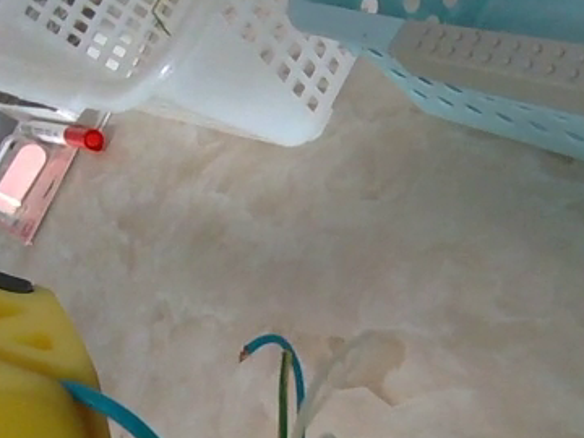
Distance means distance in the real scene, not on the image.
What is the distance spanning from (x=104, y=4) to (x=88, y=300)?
0.20 meters

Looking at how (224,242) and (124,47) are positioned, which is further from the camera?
(124,47)

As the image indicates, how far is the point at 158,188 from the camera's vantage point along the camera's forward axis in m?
0.42

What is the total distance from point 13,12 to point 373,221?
287 millimetres

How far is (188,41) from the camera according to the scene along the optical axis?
234 millimetres

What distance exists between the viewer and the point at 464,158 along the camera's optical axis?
26.2 cm

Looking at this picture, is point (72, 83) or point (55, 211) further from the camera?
point (55, 211)

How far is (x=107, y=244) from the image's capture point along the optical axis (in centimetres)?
43.1

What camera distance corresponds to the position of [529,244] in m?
0.22

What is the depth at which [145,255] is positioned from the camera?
0.39m

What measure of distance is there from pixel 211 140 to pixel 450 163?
0.579ft

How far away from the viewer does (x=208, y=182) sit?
1.251 feet

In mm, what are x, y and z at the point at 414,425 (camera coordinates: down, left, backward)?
(75, -44, -223)

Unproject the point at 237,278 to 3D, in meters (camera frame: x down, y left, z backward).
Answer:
(0.030, 0.027, -0.325)

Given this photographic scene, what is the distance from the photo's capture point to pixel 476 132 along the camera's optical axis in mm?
264

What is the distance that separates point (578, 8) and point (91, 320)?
31.8 centimetres

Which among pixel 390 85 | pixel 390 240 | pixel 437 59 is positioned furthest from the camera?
pixel 390 85
